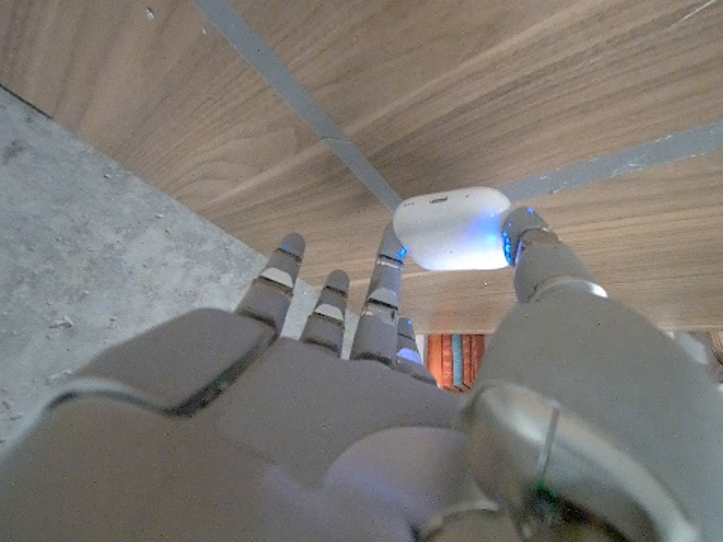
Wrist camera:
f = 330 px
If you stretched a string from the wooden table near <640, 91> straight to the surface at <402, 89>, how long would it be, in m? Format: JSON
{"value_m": 0.118}

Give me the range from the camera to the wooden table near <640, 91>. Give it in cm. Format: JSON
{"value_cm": 14.6}

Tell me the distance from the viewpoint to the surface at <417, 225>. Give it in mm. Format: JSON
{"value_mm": 152}

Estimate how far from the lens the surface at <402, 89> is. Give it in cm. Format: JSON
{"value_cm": 18.7}

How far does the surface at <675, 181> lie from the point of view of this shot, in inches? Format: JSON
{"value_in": 7.0}

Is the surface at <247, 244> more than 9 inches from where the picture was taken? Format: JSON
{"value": true}

